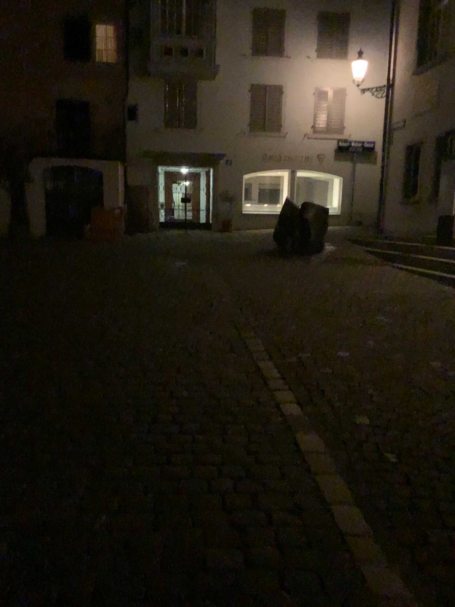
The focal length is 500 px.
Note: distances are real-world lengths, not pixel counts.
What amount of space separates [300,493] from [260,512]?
0.25m

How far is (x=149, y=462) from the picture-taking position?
8.23ft

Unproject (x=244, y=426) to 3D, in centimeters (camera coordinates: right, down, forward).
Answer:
(10, 76, 294)

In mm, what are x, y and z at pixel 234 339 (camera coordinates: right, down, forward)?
(74, 388, 4605)

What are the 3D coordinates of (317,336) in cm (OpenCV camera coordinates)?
(84, 37, 465)

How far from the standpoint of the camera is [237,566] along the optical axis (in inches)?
72.6

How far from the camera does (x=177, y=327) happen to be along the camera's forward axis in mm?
4938

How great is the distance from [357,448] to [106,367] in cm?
194

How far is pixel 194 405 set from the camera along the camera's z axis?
10.5ft

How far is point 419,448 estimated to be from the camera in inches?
108

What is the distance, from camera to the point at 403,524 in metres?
2.13

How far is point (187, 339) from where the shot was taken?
458 centimetres

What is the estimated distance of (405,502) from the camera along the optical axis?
2.28 metres

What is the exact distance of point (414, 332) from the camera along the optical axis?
15.7 ft
